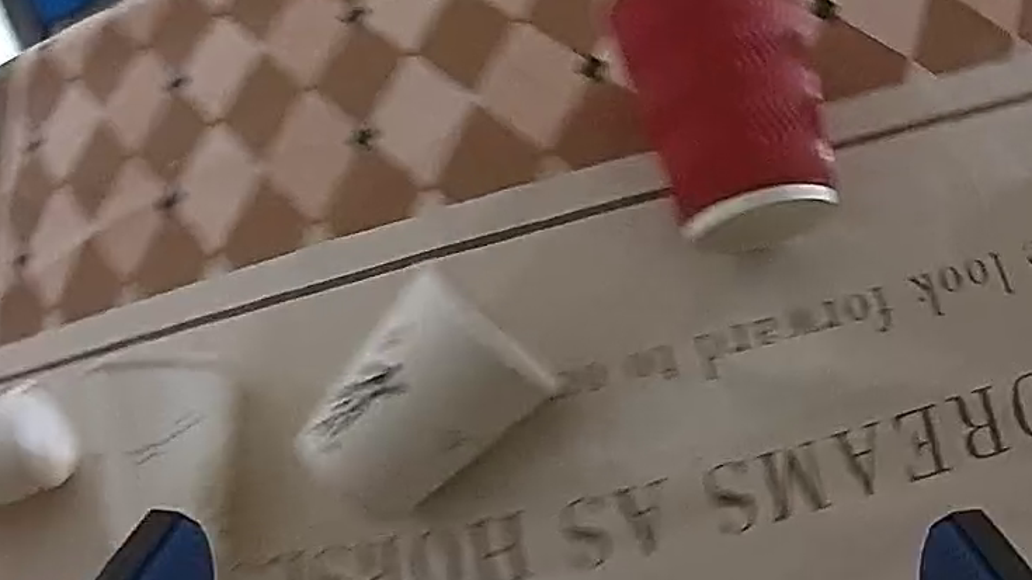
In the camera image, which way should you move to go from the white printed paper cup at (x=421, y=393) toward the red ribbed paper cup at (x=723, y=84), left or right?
right
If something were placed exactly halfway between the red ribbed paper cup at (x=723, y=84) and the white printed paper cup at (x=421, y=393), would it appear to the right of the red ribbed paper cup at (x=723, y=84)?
no
